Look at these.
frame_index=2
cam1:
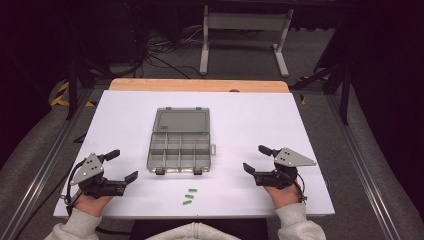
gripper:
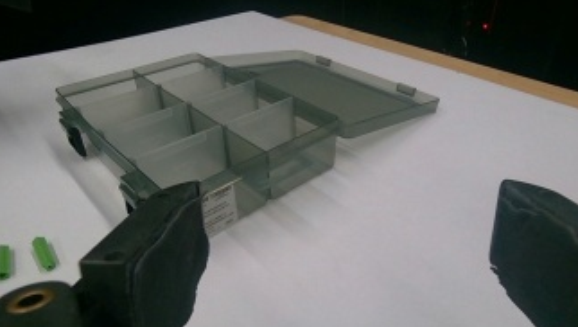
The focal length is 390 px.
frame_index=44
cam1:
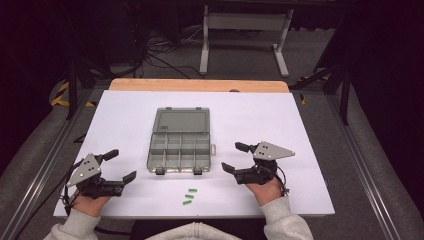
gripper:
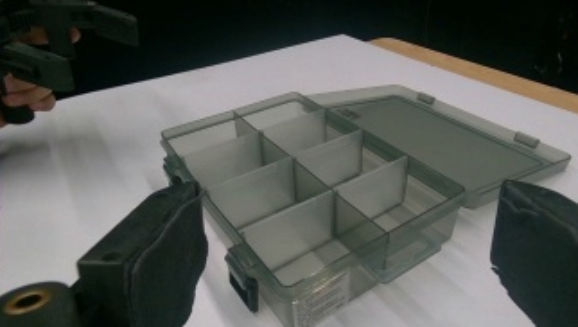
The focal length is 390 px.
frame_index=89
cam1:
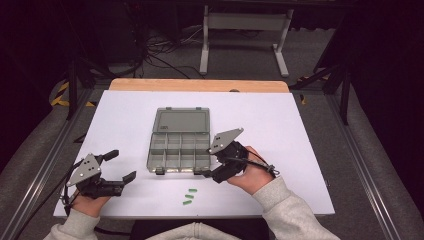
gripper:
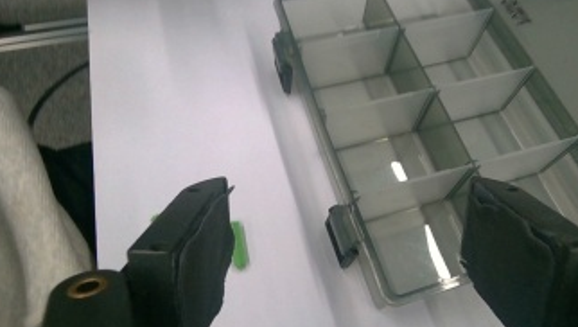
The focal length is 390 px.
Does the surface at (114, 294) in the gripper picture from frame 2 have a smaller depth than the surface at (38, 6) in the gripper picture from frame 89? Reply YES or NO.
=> YES.
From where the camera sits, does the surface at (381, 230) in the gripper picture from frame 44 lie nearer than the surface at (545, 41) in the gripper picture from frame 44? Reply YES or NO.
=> YES.
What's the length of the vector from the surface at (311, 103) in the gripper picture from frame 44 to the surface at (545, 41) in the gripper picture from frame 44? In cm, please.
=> 157.0 centimetres.
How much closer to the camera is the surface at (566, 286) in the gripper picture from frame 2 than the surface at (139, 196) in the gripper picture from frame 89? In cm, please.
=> 16.1 centimetres.
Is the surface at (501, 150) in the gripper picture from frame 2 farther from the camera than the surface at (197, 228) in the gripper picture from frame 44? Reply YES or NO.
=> YES.
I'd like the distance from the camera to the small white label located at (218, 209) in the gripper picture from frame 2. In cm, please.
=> 23.0 centimetres.
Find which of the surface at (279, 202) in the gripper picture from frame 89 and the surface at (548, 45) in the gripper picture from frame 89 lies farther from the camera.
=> The surface at (548, 45) in the gripper picture from frame 89.
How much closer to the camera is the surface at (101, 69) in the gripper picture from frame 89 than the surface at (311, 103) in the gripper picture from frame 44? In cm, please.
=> 8.0 centimetres.
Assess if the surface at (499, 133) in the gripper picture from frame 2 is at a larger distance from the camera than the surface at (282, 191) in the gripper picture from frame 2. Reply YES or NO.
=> YES.
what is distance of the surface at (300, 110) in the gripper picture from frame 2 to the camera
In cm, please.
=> 29.8 centimetres.
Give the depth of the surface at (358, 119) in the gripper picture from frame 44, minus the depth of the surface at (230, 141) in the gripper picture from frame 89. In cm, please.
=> 12.9 centimetres.
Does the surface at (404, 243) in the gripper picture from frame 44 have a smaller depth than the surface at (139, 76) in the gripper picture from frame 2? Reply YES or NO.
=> YES.
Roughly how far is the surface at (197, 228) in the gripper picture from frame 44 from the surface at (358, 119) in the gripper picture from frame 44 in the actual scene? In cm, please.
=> 30.1 centimetres.
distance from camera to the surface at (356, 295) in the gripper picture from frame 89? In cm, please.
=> 19.9 centimetres.
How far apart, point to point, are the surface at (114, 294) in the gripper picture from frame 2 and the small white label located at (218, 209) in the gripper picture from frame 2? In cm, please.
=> 16.7 centimetres.
